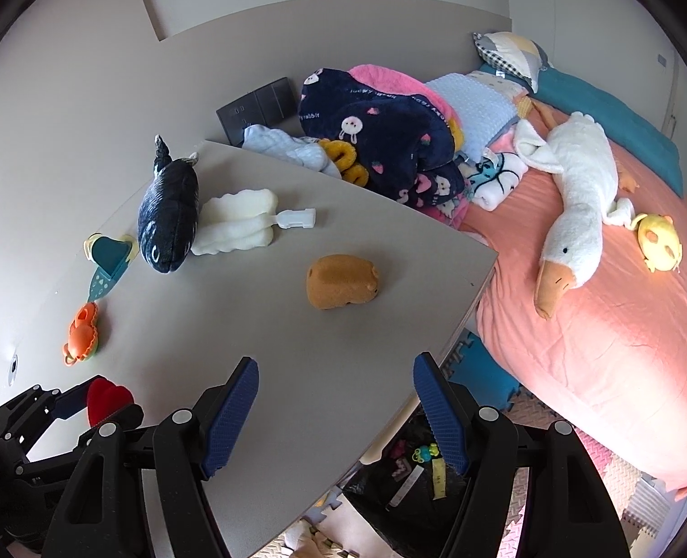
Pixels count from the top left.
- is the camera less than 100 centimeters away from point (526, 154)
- Yes
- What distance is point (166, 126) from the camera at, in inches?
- Approximately 13.6 inches
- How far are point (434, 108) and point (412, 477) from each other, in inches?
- Approximately 35.1 inches
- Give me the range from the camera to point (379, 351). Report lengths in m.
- Approximately 0.166 meters
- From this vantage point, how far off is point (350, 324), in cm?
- Approximately 17.8 centimeters
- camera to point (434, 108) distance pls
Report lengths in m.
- Approximately 0.377 meters
